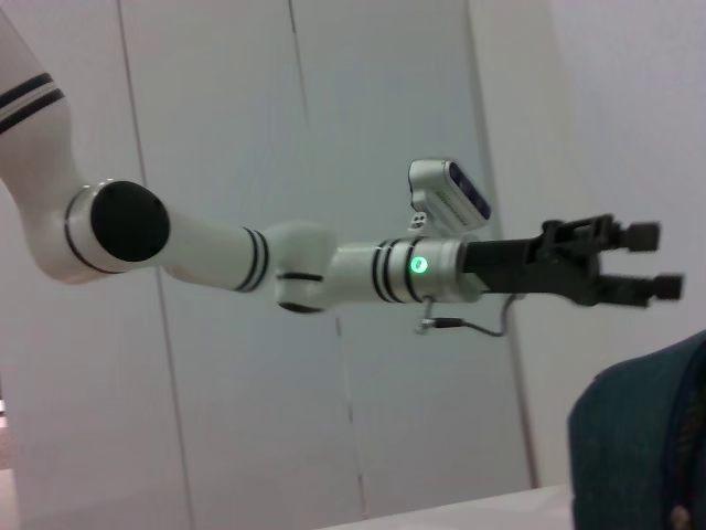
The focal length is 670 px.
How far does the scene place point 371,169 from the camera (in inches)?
58.07

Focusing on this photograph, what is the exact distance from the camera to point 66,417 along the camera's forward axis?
1.445 metres

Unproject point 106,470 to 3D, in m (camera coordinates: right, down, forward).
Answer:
(-0.545, 0.438, 1.447)

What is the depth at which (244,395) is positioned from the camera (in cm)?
146.3

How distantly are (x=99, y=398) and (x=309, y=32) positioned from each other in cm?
91.4

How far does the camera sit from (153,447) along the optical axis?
145.3 cm

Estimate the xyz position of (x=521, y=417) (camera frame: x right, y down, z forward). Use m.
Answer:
(0.357, 0.336, 1.492)

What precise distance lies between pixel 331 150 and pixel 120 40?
513mm

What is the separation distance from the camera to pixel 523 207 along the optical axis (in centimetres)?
129.6

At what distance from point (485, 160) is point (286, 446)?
30.20 inches

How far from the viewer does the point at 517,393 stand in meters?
1.492

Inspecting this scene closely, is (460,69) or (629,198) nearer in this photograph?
(629,198)

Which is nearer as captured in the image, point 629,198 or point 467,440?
point 629,198

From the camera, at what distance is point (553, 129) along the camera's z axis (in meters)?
1.151

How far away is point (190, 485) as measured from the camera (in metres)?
1.461

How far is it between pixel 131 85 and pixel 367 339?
756 millimetres

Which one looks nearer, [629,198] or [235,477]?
[629,198]

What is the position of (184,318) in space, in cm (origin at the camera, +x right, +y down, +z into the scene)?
(-38.5, 11.3, 146.5)

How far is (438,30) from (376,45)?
0.141 m

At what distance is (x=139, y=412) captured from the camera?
1453 mm

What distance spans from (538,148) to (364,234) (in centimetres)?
43.3
